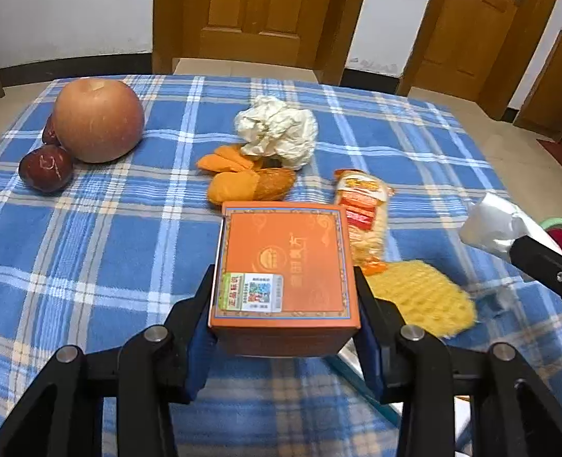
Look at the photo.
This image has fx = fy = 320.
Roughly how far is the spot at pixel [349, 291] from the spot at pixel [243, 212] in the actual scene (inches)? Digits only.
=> 1.7
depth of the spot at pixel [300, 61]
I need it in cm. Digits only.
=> 161.1
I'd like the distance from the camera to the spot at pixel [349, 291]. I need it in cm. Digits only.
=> 9.1
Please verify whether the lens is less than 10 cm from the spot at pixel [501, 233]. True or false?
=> false
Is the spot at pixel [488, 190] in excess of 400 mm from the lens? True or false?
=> false
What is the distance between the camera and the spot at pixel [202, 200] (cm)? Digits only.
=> 21.6
